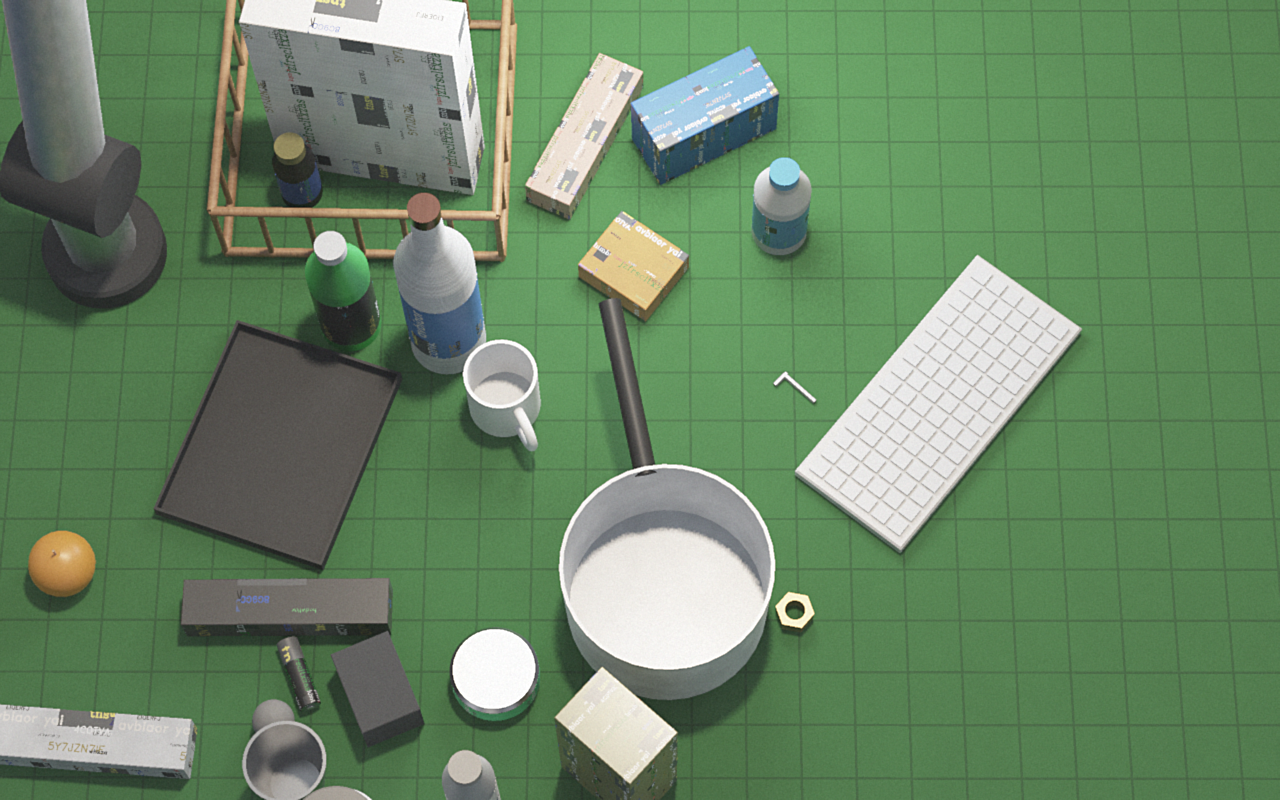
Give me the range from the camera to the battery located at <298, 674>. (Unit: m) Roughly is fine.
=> 2.5 m
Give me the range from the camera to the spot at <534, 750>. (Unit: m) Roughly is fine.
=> 2.5 m
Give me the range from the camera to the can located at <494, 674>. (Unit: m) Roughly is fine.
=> 2.5 m
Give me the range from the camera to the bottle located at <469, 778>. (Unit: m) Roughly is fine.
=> 2.4 m
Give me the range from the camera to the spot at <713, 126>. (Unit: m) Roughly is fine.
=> 2.7 m
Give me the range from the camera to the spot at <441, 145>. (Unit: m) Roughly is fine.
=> 2.7 m
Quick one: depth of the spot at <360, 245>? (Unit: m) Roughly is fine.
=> 2.7 m
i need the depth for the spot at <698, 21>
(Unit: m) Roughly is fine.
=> 2.8 m
